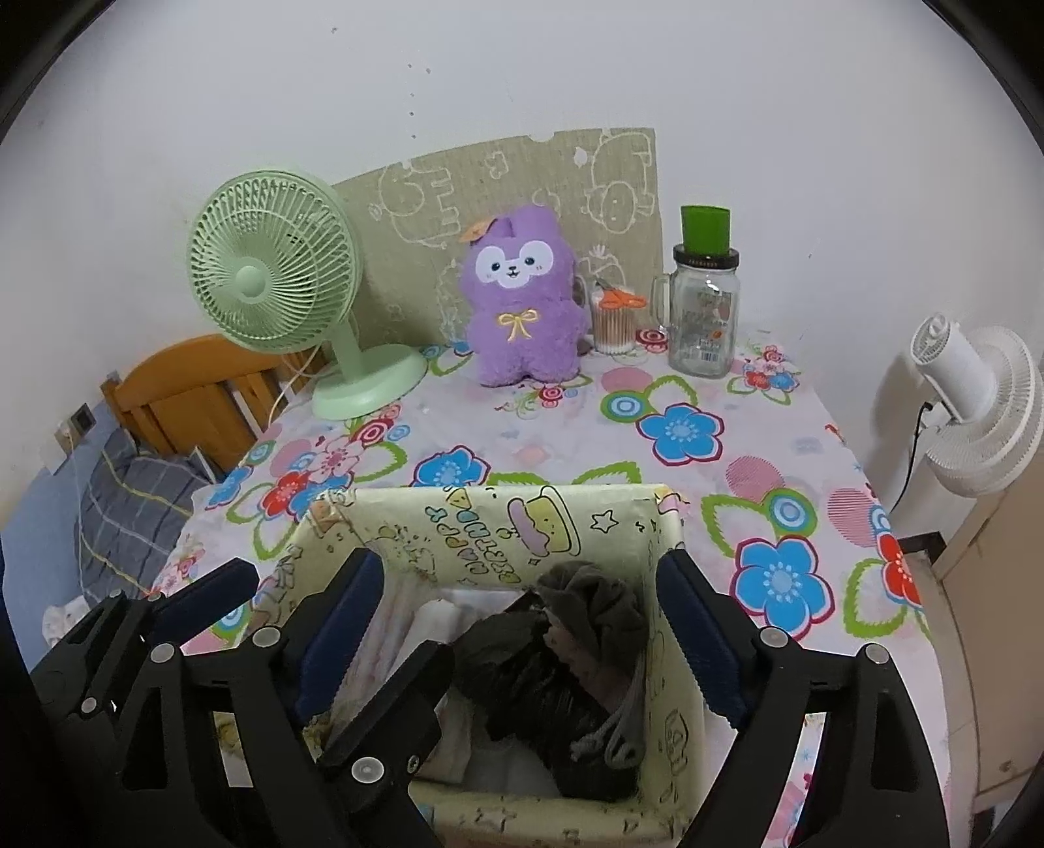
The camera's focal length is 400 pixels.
Can I get the width of the purple plush, in m? Reply in plain English. I'd put it at 0.117 m.
